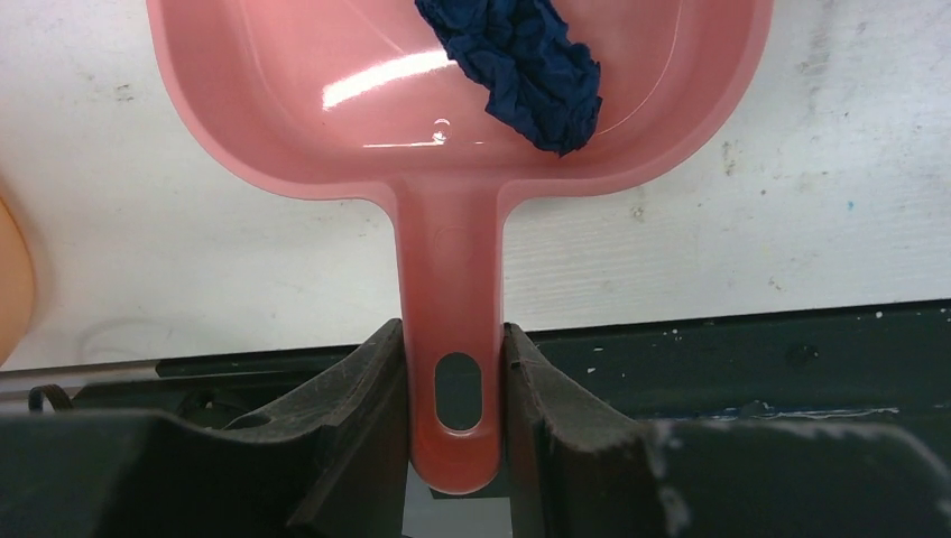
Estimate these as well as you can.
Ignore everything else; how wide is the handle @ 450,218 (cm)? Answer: around 2.4 cm
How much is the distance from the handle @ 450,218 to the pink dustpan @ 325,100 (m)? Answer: around 0.070 m
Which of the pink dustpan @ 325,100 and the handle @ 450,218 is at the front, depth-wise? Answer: the handle
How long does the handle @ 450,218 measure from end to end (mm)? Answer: around 79 mm
